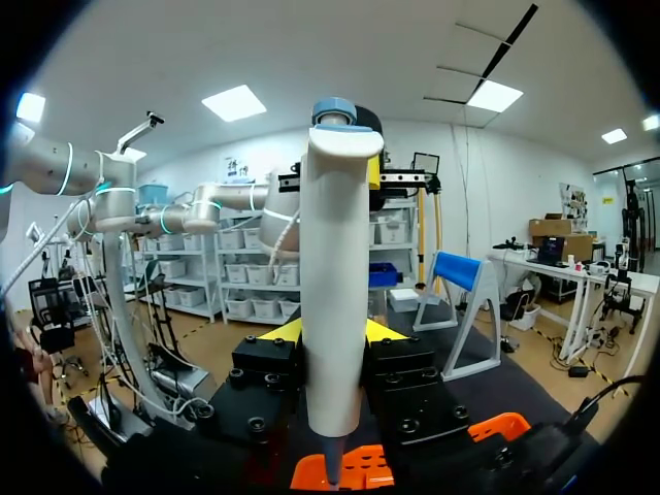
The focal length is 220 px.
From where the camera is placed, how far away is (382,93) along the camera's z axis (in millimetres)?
1991

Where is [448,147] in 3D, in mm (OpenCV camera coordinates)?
(1579, -1295, 2536)

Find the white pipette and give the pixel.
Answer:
(335, 299)

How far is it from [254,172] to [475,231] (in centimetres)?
320.9

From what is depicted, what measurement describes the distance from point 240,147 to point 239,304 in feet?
7.395

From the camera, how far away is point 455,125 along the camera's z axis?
8.213 feet

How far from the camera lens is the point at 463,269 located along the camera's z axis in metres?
0.442

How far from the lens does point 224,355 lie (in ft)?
5.525

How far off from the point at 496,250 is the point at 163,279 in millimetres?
3437

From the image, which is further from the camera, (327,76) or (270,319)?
(270,319)

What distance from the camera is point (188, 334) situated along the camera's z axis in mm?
1978

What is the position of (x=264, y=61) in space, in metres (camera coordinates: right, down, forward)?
(-0.620, -1.592, 1.362)

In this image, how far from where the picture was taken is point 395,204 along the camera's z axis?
7.038ft

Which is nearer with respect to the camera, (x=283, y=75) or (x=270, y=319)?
(x=283, y=75)

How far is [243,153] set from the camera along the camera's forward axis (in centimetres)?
286.9

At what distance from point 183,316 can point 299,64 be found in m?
3.470

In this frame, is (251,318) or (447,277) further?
(251,318)

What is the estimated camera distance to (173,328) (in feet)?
6.747
